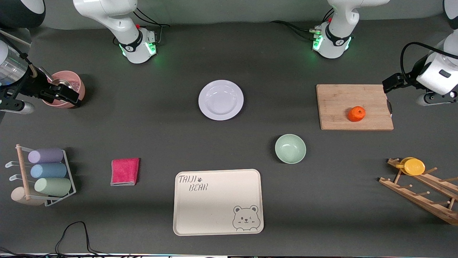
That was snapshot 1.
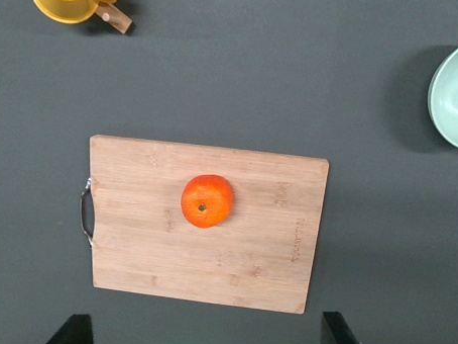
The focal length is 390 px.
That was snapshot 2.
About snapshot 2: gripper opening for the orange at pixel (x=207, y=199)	6.8 cm
